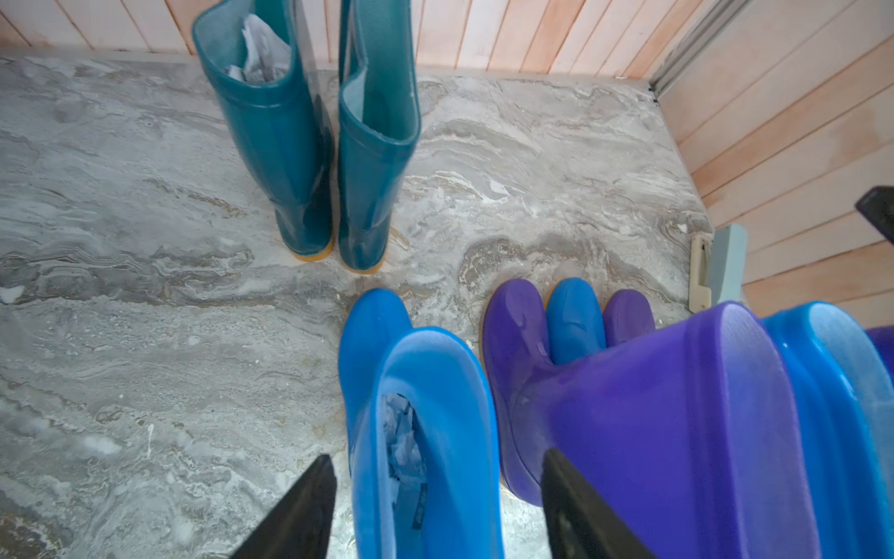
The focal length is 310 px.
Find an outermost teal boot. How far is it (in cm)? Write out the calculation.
Location: (386, 82)
Edges: (339, 136), (418, 136)
Size in pixels = 418 - 339 = 79 px
True size ≈ 4.3 cm
Distance = focal length · true size / size in pixels = 310 · 4.3 / 79 = 16.9 cm
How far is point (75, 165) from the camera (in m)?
0.37
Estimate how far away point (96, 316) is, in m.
0.33
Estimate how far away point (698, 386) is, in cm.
16.0
